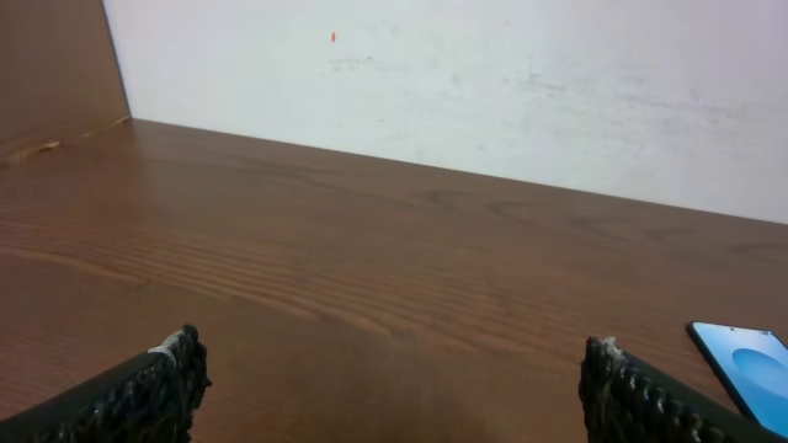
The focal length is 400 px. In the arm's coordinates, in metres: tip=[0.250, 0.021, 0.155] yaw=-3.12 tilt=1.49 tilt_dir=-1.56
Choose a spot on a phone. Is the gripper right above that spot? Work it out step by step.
Phone: at (745, 355)
Spot straight below the gripper: below the image
Offset right in the image ≈ 0.307 m
Offset up in the image ≈ 0.163 m
Image right, in the arm's axes = (cos(yaw), sin(yaw)) = (cos(-3.12), sin(-3.12)) = (-1.000, -0.022)
Image up, in the arm's axes = (-sin(yaw), cos(yaw)) = (0.022, -1.000)
Move = offset right · image right + offset up · image up = 0.307 · (-1.000, -0.022) + 0.163 · (0.022, -1.000) = (-0.303, -0.170) m
Target = tip + move = (0.250, 0.021) + (-0.303, -0.170) = (-0.053, -0.149) m
Distance to move = √((-0.303)² + (-0.170)²) = 0.347 m
Lined up (within 0.02 m)? 0.347 ≥ 0.02, so no
